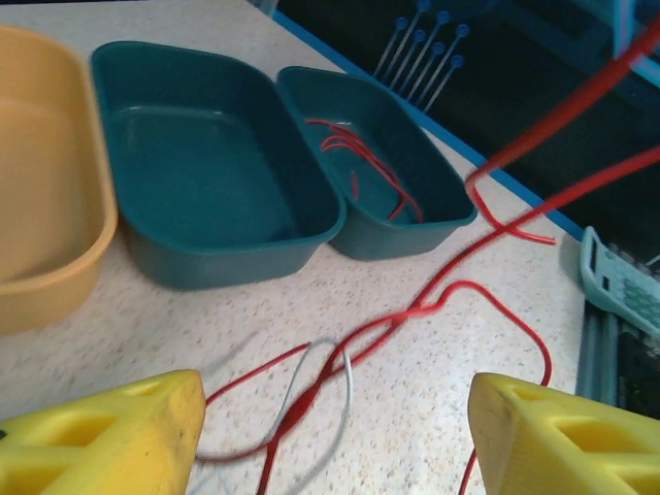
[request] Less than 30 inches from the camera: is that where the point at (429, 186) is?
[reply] yes
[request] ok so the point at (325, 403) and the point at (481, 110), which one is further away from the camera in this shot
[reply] the point at (481, 110)
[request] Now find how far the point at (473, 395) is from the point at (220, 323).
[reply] 8.9 inches
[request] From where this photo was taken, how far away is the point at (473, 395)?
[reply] 3.6 inches
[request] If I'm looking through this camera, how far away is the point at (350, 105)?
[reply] 20.1 inches
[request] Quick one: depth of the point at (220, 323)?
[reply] 11.3 inches
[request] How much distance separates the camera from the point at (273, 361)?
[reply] 11.1 inches
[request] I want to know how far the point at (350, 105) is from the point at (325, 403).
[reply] 14.6 inches
